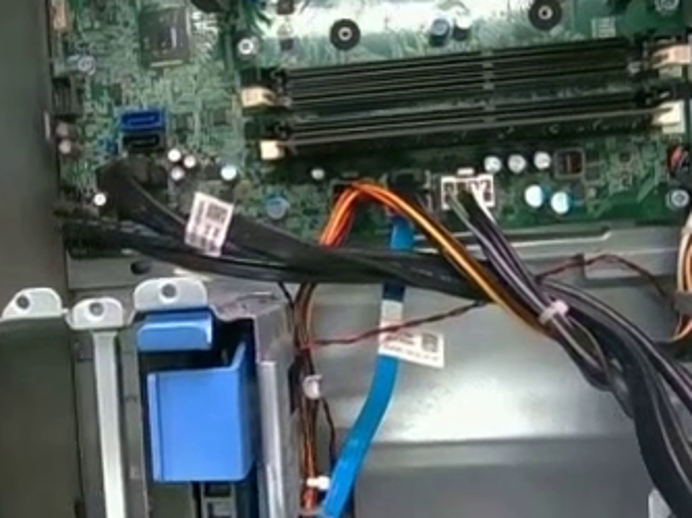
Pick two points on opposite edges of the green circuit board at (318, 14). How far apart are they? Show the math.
Actual size ≈ 24.6 cm
Endpoints: (50, 14), (688, 14)
Size in the image = 688 - 50 = 638 px
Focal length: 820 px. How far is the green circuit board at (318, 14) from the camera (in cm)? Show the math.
Depth = focal length · actual size / size in the image = 820 · 24.6 / 638 = 31.6 cm
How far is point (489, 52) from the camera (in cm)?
30.8
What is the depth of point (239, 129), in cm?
32.9
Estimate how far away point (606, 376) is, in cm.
25.2
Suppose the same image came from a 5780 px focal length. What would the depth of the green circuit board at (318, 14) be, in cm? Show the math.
Depth = focal length · actual size / size in the image = 5780 · 24.6 / 638 = 222.9 cm
